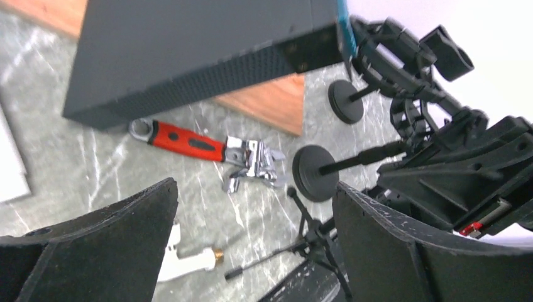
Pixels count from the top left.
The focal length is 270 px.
Quick one: lateral offset from the jaws to the wooden board at (269, 100)? I need it in cm. right by 0.9
I'm aiming for the stand at (315, 166): left or right from here? right
Looking down the gripper's axis, how far ahead of the tips is the stand at (315, 166)? I need it in cm. Leave out the unit. 21.7
